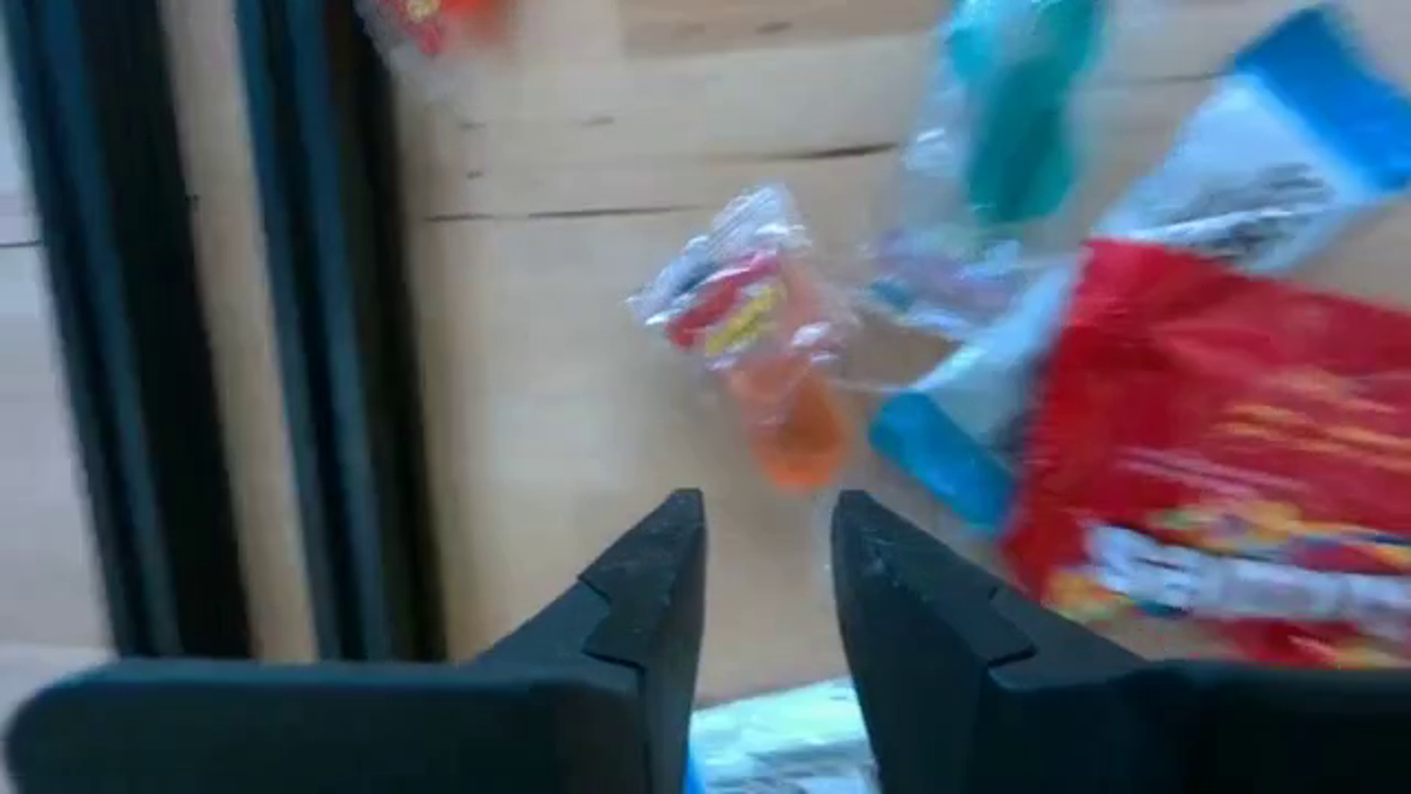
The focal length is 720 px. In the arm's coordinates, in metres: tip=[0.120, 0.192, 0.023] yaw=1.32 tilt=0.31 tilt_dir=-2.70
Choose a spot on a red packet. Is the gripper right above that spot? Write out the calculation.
Red packet: at (1235, 475)
Spot straight below the gripper: (796, 477)
Error right in the image ~ 0.074 m
Error up in the image ~ 0.006 m
Image right, in the arm's axes = (cos(yaw), sin(yaw)) = (cos(1.32), sin(1.32)) = (0.248, 0.969)
Image up, in the arm's axes = (-sin(yaw), cos(yaw)) = (-0.969, 0.248)
Move = error right * image right + error up * image up = 0.074 * (0.248, 0.969) + 0.006 * (-0.969, 0.248) = (0.013, 0.073) m
New position = tip + move = (0.120, 0.192) + (0.013, 0.073) = (0.133, 0.265) m
Length of the move = sqrt(0.013**2 + 0.073**2) = 0.074 m
Lined up (within 0.02 m)? 0.074 >= 0.02, so no
